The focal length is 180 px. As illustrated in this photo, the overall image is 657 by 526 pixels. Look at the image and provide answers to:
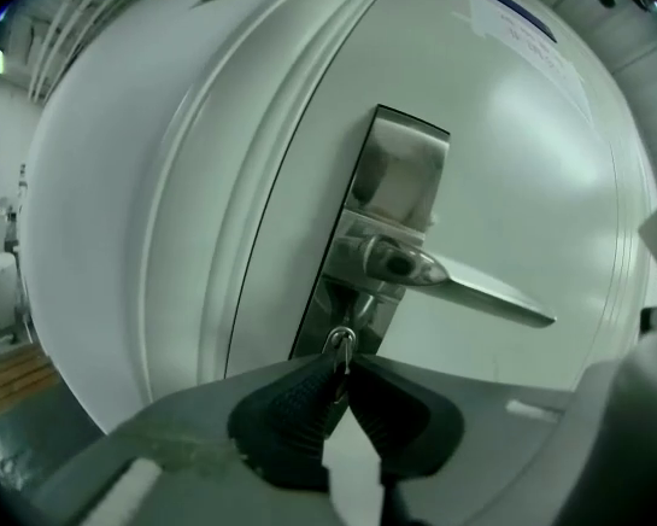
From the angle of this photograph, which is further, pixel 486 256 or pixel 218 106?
pixel 486 256

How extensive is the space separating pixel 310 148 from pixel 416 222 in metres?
0.104

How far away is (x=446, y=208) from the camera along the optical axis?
0.423 ft

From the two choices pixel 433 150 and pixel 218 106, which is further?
pixel 433 150

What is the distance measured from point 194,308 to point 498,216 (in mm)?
283

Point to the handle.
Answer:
(474, 288)

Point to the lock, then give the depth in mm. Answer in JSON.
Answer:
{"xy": [392, 177], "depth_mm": 140}

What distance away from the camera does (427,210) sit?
0.142m

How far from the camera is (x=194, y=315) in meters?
0.135

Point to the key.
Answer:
(338,343)

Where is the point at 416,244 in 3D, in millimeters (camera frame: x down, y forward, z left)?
(-16, 145, -75)

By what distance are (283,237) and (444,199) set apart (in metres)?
0.131

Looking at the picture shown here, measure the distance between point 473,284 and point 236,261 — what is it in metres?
0.197

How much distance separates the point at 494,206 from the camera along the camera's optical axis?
126mm

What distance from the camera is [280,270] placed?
135 millimetres

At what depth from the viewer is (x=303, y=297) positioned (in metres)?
0.137

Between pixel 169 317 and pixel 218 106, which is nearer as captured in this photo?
pixel 218 106

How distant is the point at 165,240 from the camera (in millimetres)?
118

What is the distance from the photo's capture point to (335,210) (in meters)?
0.128

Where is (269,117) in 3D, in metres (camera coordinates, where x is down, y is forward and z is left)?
(-0.112, 0.114, 0.046)
